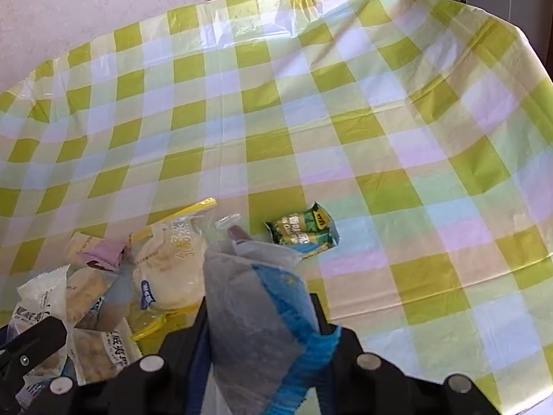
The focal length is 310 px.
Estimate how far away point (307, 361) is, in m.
0.082
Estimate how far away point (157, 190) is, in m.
0.356
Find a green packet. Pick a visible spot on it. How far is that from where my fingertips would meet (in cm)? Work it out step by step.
Where the fingertips would meet: at (264, 314), depth: about 12.9 cm
Green packet: at (311, 232), depth: about 25.0 cm
Forward = object depth - fingertip depth = 25.0 - 12.9 = 12.1 cm
Right of the fingertips: about 4.0 cm
Down from the fingertips: about -3.4 cm
Total distance = sqrt(forward^2 + right^2 + down^2) = sqrt(12.1^2 + 4.0^2 + (-3.4)^2) = 13.2 cm
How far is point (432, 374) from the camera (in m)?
0.174
